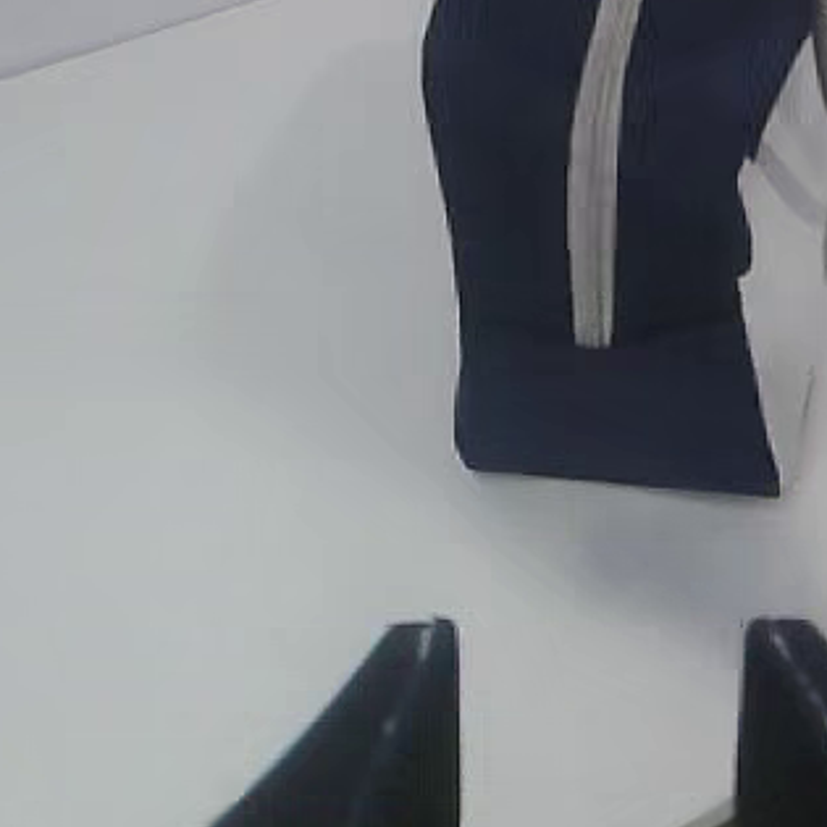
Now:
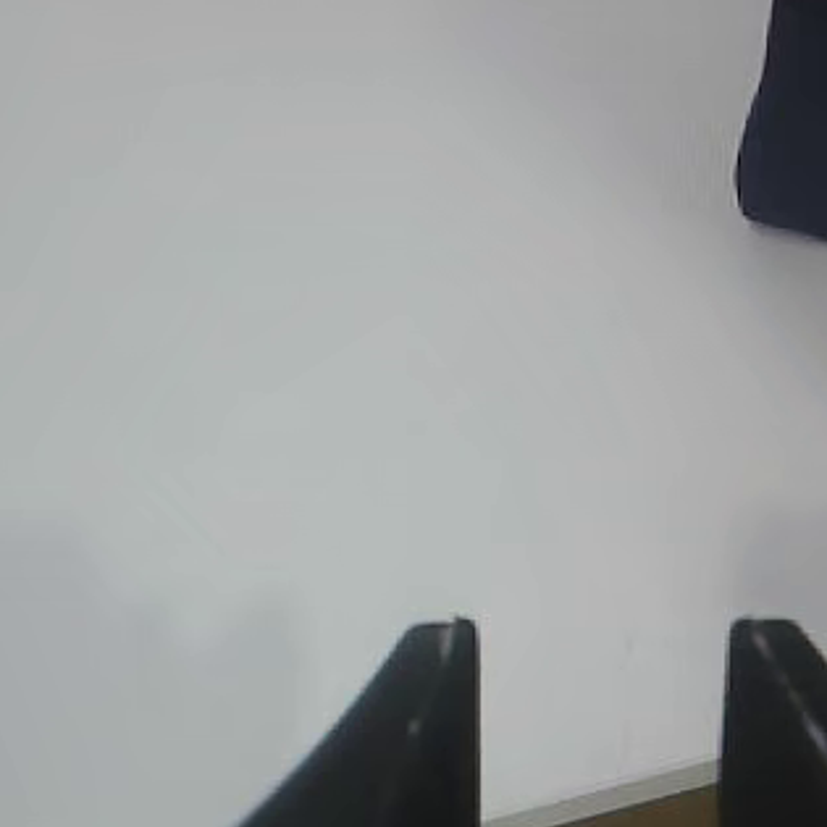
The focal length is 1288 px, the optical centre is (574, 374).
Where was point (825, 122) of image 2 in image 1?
[516, 392]
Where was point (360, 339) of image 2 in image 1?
[162, 631]
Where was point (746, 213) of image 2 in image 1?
[469, 465]
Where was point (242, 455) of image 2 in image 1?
[75, 756]
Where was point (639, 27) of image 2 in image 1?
[350, 318]
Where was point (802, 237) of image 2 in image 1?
[515, 474]
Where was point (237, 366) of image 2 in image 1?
[54, 678]
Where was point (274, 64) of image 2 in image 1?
[32, 398]
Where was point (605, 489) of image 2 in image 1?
hidden
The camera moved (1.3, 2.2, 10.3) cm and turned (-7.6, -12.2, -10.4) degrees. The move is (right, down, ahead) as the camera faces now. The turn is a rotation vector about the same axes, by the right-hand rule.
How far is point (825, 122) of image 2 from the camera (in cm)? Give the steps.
Match in image 1: (516, 392)
Lens distortion: small
Corrected for the turn = (516, 392) rotated by (7.6, 12.2, 10.4) degrees = (805, 234)
Parallax in y = 234 - 122 = 112 px
Pixels from centre = 234 - 374 = -140 px
Depth = (focal length * move down - pixels from centre * move ahead) / parallax = (1288 * 2.2 - (-140) * 10.3) / 112 = (2833.6 - (-1442)) / 112 = 4275.6 / 112 = 38.2 cm
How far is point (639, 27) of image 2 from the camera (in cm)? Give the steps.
Match in image 1: (350, 318)
Lens distortion: small
Corrected for the turn = (350, 318) rotated by (7.6, 12.2, 10.4) degrees = (653, 132)
Parallax in y = 132 - 27 = 105 px
Pixels from centre = 132 - 374 = -242 px
Depth = (focal length * move down - pixels from centre * move ahead) / parallax = (1288 * 2.2 - (-242) * 10.3) / 105 = (2833.6 - (-2492.6)) / 105 = 5326.2 / 105 = 50.7 cm
